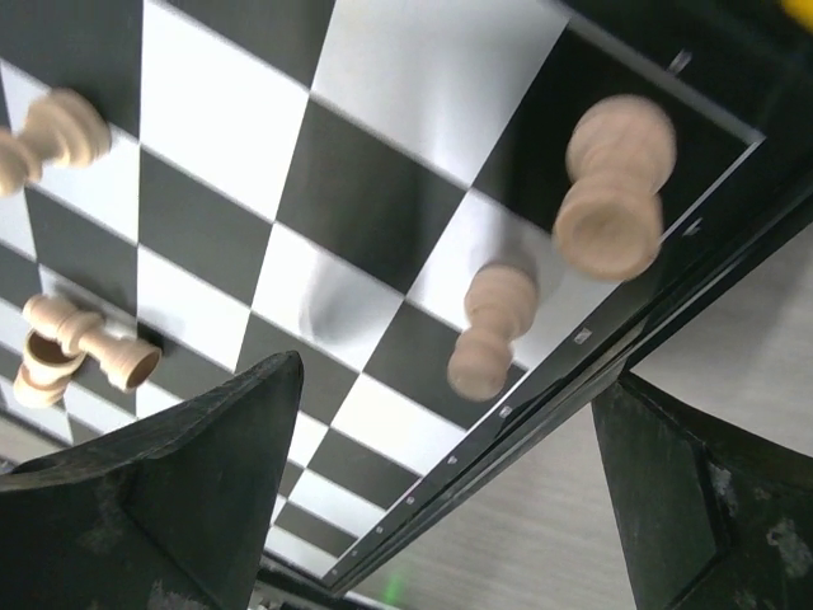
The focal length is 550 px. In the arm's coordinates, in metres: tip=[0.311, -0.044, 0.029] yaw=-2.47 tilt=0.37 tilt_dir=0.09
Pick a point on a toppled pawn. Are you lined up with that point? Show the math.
Toppled pawn: pixel (499, 298)
Where the gripper would land: (446, 359)
Gap right in the image: about 0.016 m
Gap up in the image: about 0.032 m
Image right, in the arm's axes = (cos(yaw), sin(yaw)) = (cos(-2.47), sin(-2.47)) = (-0.783, -0.622)
Image up, in the arm's axes = (-sin(yaw), cos(yaw)) = (0.622, -0.783)
Move = gap right * image right + gap up * image up = 0.016 * (-0.783, -0.622) + 0.032 * (0.622, -0.783) = (0.007, -0.035) m
Target = tip + move = (0.311, -0.044) + (0.007, -0.035) = (0.318, -0.079) m
Distance to move = sqrt(0.007^2 + (-0.035)^2) = 0.036 m
Lined up (within 0.02 m)? 0.036 >= 0.02, so no
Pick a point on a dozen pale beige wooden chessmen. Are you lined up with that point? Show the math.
Dozen pale beige wooden chessmen: pixel (126, 356)
Where the gripper would land: (446, 359)
Gap right in the image: about -0.114 m
Gap up in the image: about -0.026 m
Image right, in the arm's axes = (cos(yaw), sin(yaw)) = (cos(-2.47), sin(-2.47)) = (-0.783, -0.622)
Image up, in the arm's axes = (-sin(yaw), cos(yaw)) = (0.622, -0.783)
Move = gap right * image right + gap up * image up = -0.114 * (-0.783, -0.622) + (-0.026) * (0.622, -0.783) = (0.073, 0.091) m
Target = tip + move = (0.311, -0.044) + (0.073, 0.091) = (0.384, 0.047) m
Distance to move = sqrt(0.073^2 + 0.091^2) = 0.117 m
Lined up (within 0.02 m)? 0.117 >= 0.02, so no
